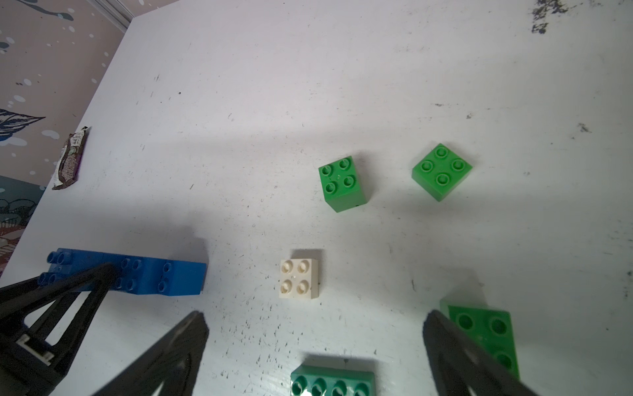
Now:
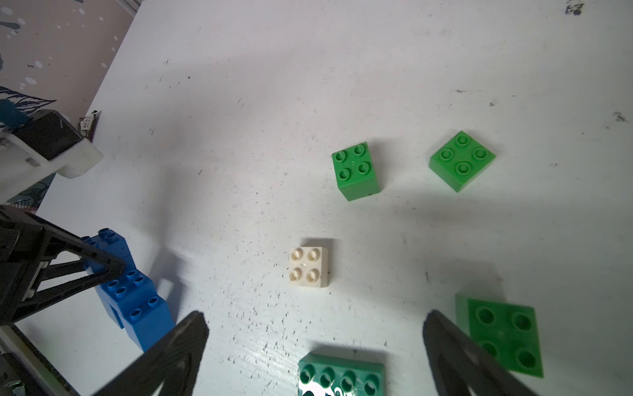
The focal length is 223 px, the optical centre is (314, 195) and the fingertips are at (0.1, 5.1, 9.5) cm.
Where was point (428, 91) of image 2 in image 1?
[409, 105]
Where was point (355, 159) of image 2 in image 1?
[341, 173]
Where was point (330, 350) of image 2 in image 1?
[321, 360]
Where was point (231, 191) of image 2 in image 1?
[223, 205]
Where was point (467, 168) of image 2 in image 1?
[446, 179]
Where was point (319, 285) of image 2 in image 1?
[309, 296]
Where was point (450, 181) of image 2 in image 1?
[431, 191]
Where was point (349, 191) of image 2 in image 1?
[336, 204]
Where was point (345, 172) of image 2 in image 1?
[331, 186]
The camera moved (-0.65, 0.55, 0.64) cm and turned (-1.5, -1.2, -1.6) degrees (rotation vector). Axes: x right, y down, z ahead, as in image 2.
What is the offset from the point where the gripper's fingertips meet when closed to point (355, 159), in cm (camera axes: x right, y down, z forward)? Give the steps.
In image 1: (341, 173)
Lens distortion: small
Without the rotation = (341, 173) rotated by (1.5, 1.2, 1.6) degrees = (347, 168)
Shift in y = 168 - 159 = 9 px, too small to triangulate
Depth ≈ 18.8 cm
Right of the camera ≈ 3.4 cm
Down from the camera ≈ -2.8 cm
Offset = (right, down, depth) - fingertips = (3.4, -2.8, 18.8) - (0.1, 5.1, 9.5) = (3.3, -7.9, 9.3) cm
Between the fingers? no
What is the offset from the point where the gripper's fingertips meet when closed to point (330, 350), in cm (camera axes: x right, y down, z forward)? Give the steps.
In image 1: (321, 360)
Lens distortion: small
Without the rotation = (321, 360) rotated by (1.5, 1.2, 1.6) degrees = (321, 351)
Shift in x = 321 - 330 = -9 px, too small to triangulate
Depth ≈ 18.8 cm
Right of the camera ≈ 1.3 cm
Down from the camera ≈ 12.2 cm
Offset = (right, down, depth) - fingertips = (1.3, 12.2, 18.8) - (0.1, 5.1, 9.5) = (1.2, 7.1, 9.3) cm
Between the fingers? no
